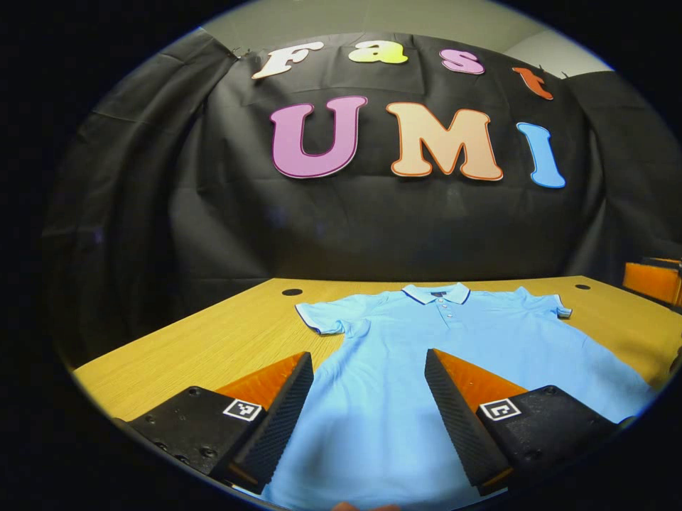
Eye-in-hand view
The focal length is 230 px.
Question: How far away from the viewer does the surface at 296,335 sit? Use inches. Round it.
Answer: 13 in

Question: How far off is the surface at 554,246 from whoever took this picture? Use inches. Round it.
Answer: 19 in

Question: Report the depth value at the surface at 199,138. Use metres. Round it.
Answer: 0.65 m

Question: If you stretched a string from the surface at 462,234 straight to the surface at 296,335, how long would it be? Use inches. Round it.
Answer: 21 in

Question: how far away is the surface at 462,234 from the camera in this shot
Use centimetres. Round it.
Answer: 58 cm

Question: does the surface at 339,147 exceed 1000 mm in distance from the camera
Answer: No

